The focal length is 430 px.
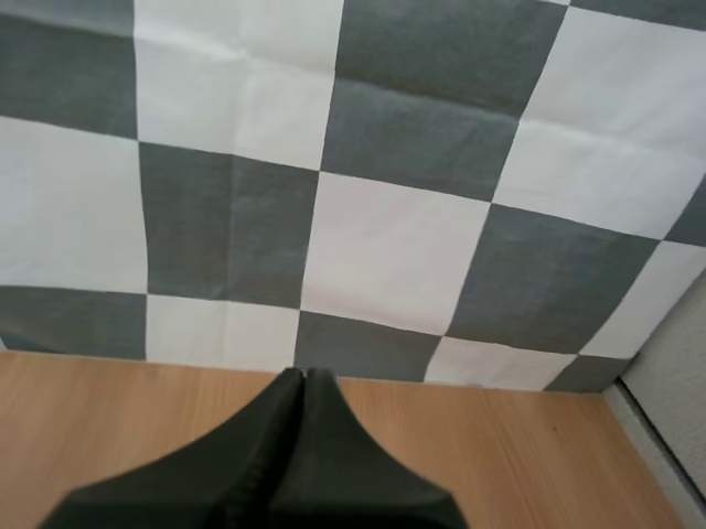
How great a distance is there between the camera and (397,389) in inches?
19.78

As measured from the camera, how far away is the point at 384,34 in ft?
1.043

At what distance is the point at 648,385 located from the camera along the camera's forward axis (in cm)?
49.1

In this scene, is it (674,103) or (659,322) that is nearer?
(674,103)

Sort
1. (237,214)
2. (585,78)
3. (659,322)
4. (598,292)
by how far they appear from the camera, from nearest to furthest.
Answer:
(585,78), (237,214), (598,292), (659,322)

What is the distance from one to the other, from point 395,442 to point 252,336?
19.1cm

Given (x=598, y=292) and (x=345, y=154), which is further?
(x=598, y=292)

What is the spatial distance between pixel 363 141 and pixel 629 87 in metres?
0.212

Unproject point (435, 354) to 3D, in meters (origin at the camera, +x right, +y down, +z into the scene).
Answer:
(0.091, 0.098, 0.488)

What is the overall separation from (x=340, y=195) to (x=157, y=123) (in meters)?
0.164

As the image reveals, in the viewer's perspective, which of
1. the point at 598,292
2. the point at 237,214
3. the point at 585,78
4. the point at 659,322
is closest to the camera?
the point at 585,78

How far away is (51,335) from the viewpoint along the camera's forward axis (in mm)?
442

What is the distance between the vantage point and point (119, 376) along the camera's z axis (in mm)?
444

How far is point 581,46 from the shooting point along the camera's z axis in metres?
0.315

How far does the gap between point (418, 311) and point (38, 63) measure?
1.288 ft

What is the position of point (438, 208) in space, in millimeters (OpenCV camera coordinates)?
(76, -55, 392)

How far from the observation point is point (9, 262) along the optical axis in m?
0.404

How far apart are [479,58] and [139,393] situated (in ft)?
1.445

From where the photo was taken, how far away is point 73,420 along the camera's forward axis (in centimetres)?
39.7

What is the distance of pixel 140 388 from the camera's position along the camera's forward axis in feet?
1.436

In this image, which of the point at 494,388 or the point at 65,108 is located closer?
the point at 65,108

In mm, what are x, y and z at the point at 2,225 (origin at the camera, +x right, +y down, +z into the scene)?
(-322, -40, 387)

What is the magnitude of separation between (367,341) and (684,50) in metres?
0.372
